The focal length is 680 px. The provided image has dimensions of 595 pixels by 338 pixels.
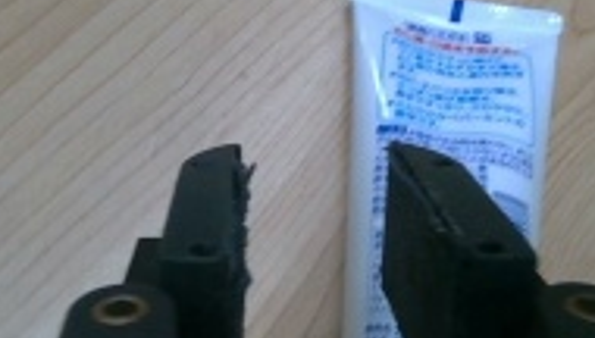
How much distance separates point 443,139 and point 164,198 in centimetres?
7.7

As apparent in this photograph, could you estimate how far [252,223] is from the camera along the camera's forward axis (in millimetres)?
182

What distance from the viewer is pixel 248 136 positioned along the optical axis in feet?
0.62

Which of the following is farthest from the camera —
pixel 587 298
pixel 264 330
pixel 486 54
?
pixel 486 54

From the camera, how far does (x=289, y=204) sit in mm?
185

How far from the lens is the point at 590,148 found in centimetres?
19.8

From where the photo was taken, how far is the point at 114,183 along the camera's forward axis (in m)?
0.18

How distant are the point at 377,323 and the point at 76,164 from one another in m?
0.09

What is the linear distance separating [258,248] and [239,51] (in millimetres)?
58

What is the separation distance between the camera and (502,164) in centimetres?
18.8

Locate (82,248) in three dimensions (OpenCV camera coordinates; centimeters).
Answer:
(-5.7, 2.1, 17.6)

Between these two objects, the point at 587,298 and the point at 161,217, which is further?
the point at 161,217

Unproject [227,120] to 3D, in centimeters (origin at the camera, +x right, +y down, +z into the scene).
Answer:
(-2.0, -1.4, 19.0)

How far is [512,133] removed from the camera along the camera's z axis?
191mm

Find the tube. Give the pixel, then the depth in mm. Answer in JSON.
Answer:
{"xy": [449, 101], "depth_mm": 191}

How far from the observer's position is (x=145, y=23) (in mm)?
197

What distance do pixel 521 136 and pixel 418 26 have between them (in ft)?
0.14

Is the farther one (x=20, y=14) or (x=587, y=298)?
(x=20, y=14)
